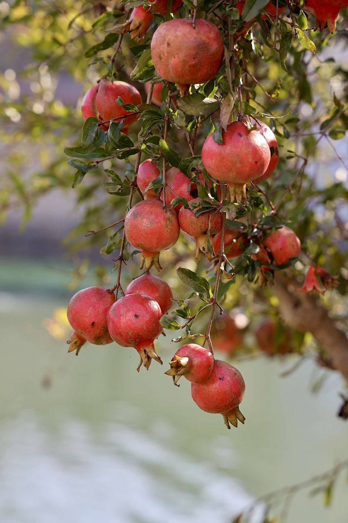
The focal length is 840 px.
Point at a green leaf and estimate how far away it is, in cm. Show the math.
Location: (198, 104)
Edge pixels: (177, 103), (219, 105)
Size in the image = sqrt((219 - 177)^2 + (105 - 103)^2) = 42 px
True size: about 4.9 cm
Depth = focal length * true size / size in the image = 840 * 4.9 / 42 = 98.0 cm
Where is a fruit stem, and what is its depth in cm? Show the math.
Location: (217, 274)
Edge pixels: (211, 351), (227, 186)
Size in the image = sqrt((227 - 211)^2 + (351 - 186)^2) = 166 px
True size: about 19.7 cm
Depth = focal length * true size / size in the image = 840 * 19.7 / 166 = 99.7 cm
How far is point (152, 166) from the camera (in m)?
1.102
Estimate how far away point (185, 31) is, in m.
0.944
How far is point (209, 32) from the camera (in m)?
0.951
